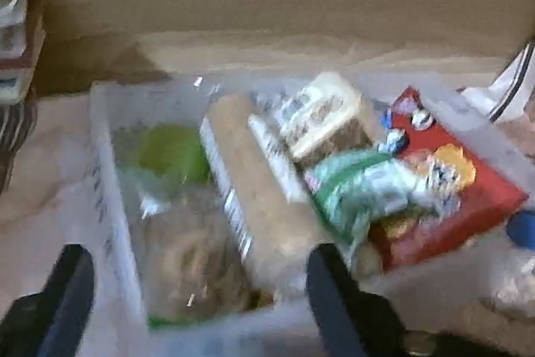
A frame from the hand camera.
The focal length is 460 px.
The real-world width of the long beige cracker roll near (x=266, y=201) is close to 36 mm.
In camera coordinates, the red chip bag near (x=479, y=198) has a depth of 213 mm.
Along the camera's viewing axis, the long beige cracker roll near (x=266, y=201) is 191 mm out.
